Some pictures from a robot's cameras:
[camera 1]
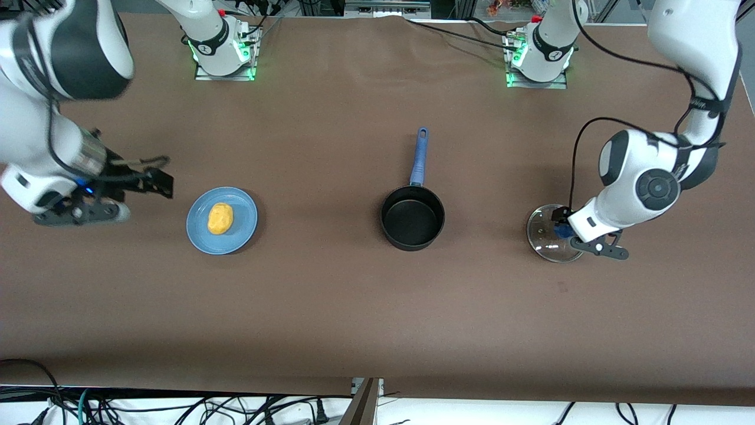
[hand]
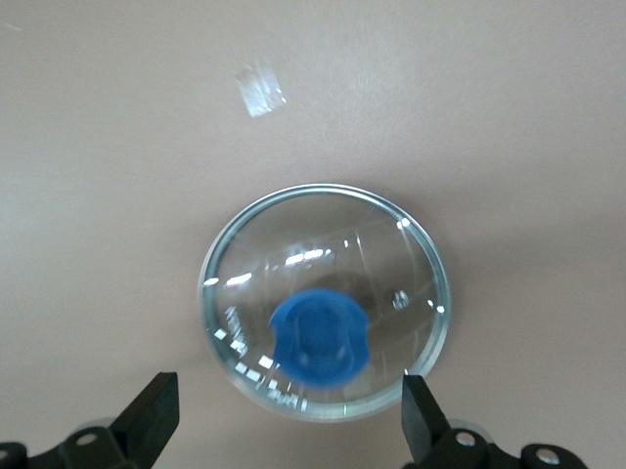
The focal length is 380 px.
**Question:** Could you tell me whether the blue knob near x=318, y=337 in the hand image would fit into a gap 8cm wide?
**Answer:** Yes

